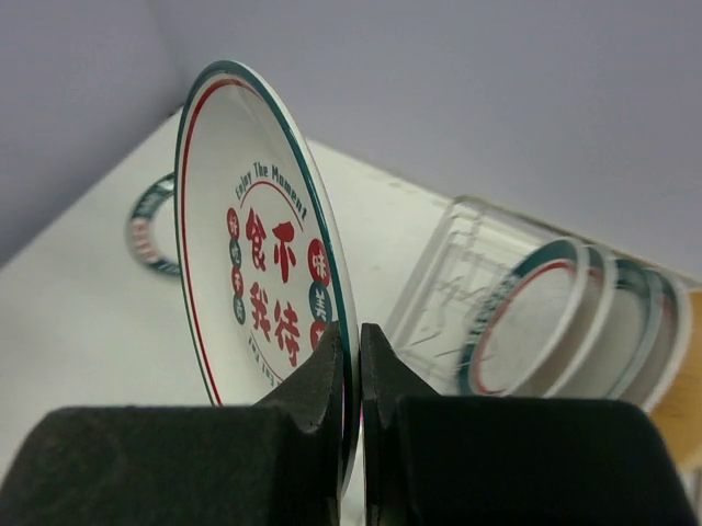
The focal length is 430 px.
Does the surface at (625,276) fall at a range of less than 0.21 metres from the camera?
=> No
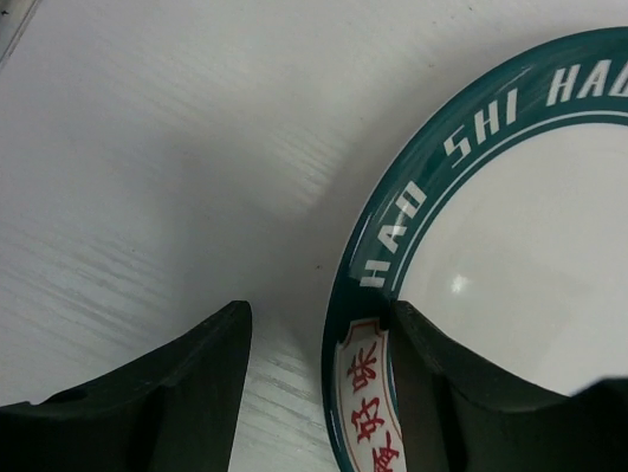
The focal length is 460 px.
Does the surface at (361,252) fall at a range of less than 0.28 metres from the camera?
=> Yes
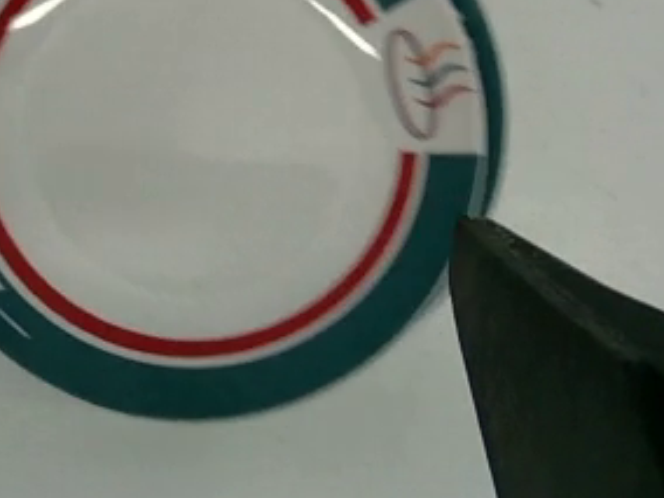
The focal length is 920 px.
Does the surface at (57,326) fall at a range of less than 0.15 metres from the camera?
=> No
